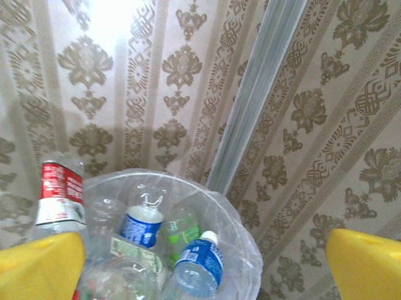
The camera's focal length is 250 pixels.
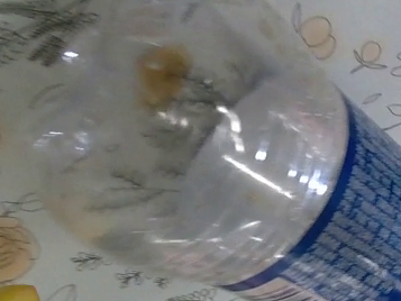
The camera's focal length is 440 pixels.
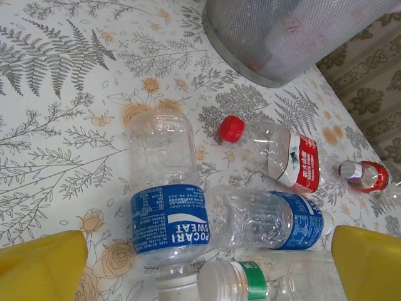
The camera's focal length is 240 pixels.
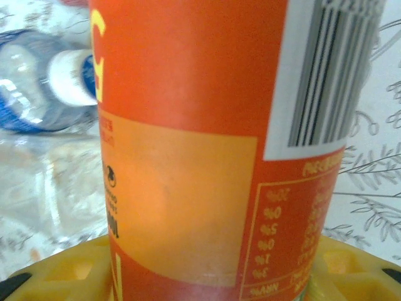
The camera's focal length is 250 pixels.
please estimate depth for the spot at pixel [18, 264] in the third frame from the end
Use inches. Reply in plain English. 5.7 inches or so.
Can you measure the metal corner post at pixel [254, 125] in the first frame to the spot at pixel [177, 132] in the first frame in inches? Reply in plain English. Approximately 6.1 inches.
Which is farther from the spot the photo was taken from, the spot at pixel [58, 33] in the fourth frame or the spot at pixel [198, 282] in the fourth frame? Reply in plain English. the spot at pixel [58, 33] in the fourth frame
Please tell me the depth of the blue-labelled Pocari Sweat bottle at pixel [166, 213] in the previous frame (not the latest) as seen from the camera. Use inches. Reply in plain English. The depth is 7.1 inches.
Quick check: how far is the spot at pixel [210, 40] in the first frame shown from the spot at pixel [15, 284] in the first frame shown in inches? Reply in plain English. Straight line: 15.2 inches.
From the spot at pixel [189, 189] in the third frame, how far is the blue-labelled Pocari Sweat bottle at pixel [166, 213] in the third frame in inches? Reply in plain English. They're about 1.1 inches apart.
